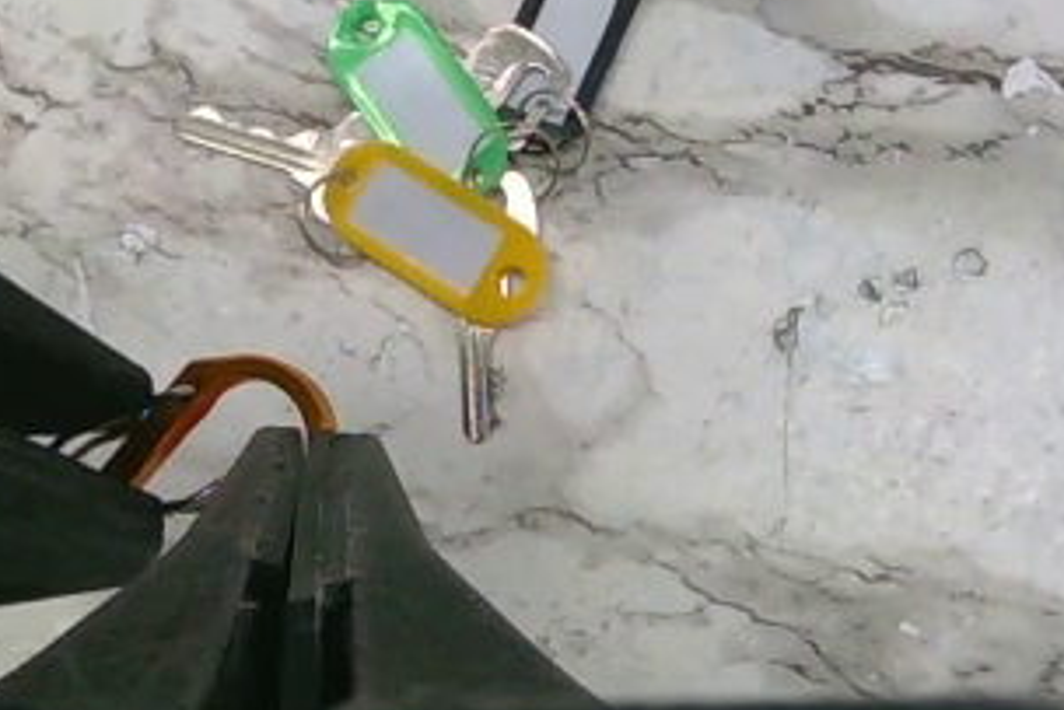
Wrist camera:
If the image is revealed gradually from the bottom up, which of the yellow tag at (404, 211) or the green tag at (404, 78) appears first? The yellow tag
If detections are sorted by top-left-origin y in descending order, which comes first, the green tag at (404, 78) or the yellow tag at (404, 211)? The yellow tag
